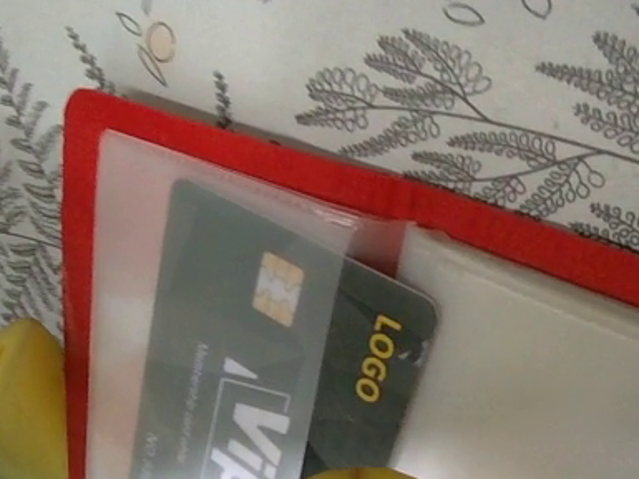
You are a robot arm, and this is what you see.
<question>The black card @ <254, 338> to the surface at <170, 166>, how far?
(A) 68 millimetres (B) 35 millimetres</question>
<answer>B</answer>
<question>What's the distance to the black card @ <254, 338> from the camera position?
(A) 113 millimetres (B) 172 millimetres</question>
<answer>A</answer>
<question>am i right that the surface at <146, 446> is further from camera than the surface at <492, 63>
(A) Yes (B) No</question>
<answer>A</answer>
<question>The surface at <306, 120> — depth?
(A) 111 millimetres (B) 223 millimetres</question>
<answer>A</answer>
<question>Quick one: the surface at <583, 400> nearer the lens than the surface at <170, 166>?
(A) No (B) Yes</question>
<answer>B</answer>
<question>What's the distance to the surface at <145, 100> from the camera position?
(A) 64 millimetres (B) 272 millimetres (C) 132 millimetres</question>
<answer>C</answer>
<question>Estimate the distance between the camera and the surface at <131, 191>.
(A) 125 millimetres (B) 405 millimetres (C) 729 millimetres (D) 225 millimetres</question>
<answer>A</answer>
